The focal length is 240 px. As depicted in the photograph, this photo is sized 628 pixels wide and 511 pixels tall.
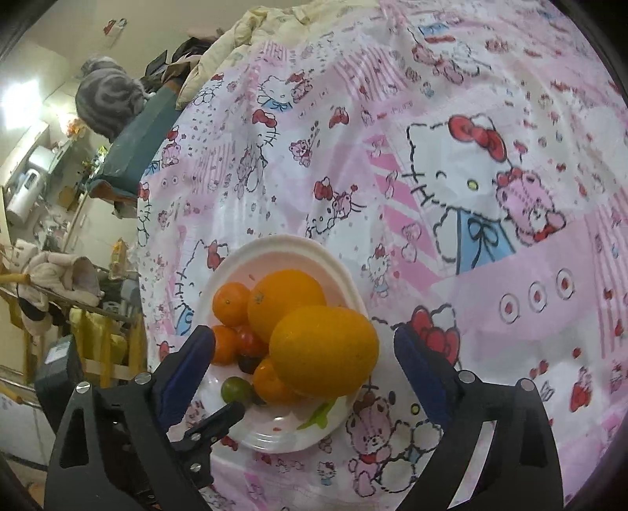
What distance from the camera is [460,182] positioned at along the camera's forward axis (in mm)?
136

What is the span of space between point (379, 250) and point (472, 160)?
10.2 cm

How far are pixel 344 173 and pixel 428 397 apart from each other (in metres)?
0.204

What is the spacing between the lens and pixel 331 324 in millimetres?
116

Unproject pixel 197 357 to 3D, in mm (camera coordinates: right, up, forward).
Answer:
(-45, -40, 89)

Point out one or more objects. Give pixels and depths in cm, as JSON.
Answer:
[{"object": "plate", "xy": [341, 275], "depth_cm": 17.3}, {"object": "large orange", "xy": [323, 350], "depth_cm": 11.2}]

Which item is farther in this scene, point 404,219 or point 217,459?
point 217,459

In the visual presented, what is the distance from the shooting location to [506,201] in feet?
0.399

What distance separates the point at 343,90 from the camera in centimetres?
23.4

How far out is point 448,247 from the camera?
13.1 centimetres

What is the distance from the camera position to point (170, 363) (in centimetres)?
7.8

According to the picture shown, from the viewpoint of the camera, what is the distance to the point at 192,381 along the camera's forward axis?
0.082 meters

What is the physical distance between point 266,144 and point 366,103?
13.2 cm

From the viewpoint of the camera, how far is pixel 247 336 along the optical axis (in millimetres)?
197

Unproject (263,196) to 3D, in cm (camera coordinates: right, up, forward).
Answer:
(-4.5, 7.3, 26.0)

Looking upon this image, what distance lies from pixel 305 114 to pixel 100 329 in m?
1.792
